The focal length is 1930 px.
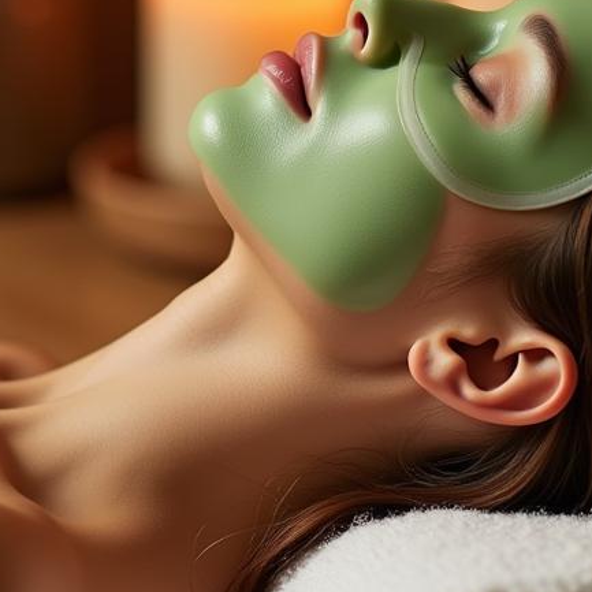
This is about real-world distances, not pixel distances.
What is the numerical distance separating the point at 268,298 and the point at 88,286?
1.81 feet

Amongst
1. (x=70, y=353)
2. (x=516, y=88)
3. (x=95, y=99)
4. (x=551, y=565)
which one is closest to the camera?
(x=551, y=565)

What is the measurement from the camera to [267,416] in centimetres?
85

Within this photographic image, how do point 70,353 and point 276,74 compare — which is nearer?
point 276,74

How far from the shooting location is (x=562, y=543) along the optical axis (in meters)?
0.73

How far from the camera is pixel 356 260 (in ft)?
2.71

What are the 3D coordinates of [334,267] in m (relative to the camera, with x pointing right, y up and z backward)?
(0.02, 0.01, -0.83)

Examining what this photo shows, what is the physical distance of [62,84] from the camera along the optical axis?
5.07 ft

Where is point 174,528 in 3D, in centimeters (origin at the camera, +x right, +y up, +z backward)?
(-5, -10, -82)

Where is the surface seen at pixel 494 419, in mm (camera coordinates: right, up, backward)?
(83, -52, -819)

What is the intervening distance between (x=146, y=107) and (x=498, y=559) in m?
0.82

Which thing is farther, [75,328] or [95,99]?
[95,99]

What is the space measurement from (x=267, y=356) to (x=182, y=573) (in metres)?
0.11

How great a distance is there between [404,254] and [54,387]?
0.69 ft

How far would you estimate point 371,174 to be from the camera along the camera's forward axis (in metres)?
0.83

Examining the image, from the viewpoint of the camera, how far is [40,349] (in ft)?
4.20

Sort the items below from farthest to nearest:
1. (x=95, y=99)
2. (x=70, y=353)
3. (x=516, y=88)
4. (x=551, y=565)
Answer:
(x=95, y=99), (x=70, y=353), (x=516, y=88), (x=551, y=565)

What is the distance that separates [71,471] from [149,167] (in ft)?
2.27

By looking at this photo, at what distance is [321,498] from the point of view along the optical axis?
0.85m

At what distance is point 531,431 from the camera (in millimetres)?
831

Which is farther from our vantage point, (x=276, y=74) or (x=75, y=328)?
(x=75, y=328)

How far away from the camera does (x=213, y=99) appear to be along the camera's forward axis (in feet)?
2.91

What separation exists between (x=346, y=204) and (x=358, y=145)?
3cm
